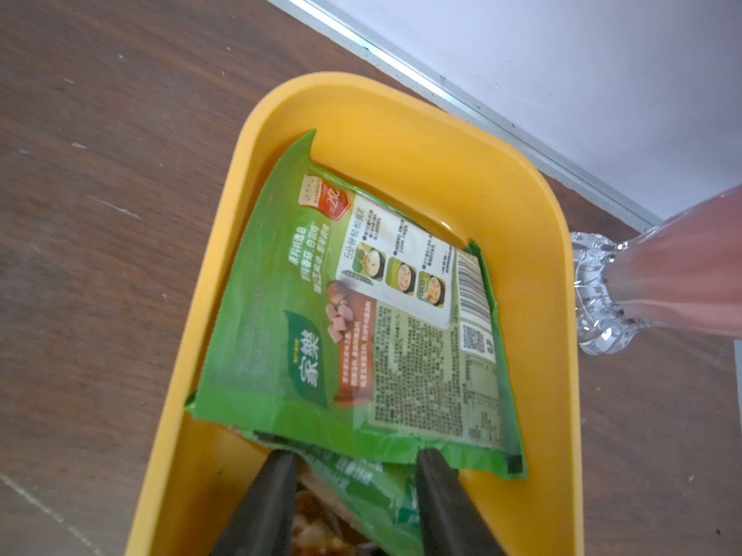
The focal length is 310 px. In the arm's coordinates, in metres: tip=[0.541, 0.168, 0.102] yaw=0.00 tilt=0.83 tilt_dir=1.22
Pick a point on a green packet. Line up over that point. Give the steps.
Green packet: at (354, 357)
Where the gripper would land: (290, 424)
Error right in the image: about 0.013 m
Error up in the image: about 0.029 m
Image right, in the arm's axes = (cos(yaw), sin(yaw)) = (cos(0.00), sin(0.00)) = (1.000, 0.000)
Image up, in the arm's axes = (-sin(yaw), cos(yaw)) = (0.000, 1.000)
Move = error right * image right + error up * image up = 0.013 * (1.000, 0.000) + 0.029 * (0.000, 1.000) = (0.013, 0.029) m
New position = tip + move = (0.541, 0.168) + (0.013, 0.029) = (0.554, 0.197) m
Distance to move = sqrt(0.013^2 + 0.029^2) = 0.032 m
Lined up to begin with (within 0.02 m)? 0.032 >= 0.02, so no
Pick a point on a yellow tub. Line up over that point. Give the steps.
Yellow tub: at (394, 145)
Where the gripper would land: (290, 424)
Error right in the image: about 0.032 m
Error up in the image: about 0.127 m
Image right, in the arm's axes = (cos(yaw), sin(yaw)) = (cos(0.00), sin(0.00)) = (1.000, 0.000)
Image up, in the arm's axes = (-sin(yaw), cos(yaw)) = (0.000, 1.000)
Move = error right * image right + error up * image up = 0.032 * (1.000, 0.000) + 0.127 * (0.000, 1.000) = (0.032, 0.127) m
New position = tip + move = (0.541, 0.168) + (0.032, 0.127) = (0.573, 0.295) m
Distance to move = sqrt(0.032^2 + 0.127^2) = 0.131 m
Lined up to begin with (within 0.02 m)? 0.131 >= 0.02, so no
